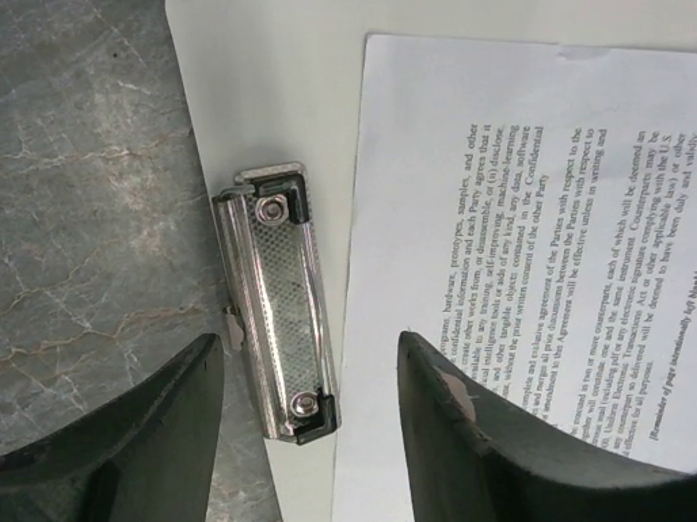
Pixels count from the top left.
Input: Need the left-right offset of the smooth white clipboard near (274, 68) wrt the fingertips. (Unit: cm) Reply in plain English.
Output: About 1.0 cm left.
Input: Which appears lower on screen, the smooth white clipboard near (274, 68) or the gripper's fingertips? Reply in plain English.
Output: The gripper's fingertips are lower in the image.
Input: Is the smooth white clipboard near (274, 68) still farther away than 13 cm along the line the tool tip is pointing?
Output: No.
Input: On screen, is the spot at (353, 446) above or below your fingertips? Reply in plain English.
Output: In the picture, the spot at (353, 446) is below the fingertips.
